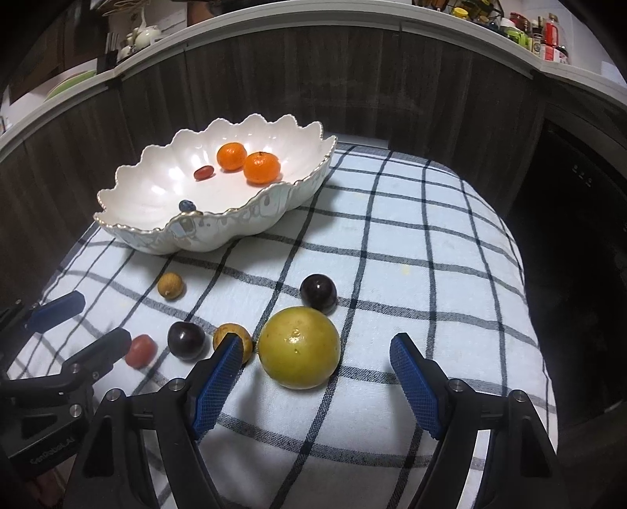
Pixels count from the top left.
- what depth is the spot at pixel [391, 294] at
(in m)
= 0.181
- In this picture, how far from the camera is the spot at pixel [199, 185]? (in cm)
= 29.0
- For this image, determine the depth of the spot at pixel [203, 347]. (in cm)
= 15.2
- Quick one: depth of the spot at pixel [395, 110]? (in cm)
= 47.9
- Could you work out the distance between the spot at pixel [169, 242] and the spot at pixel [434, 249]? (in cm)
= 23.1
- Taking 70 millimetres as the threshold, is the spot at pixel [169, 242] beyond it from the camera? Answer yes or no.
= Yes
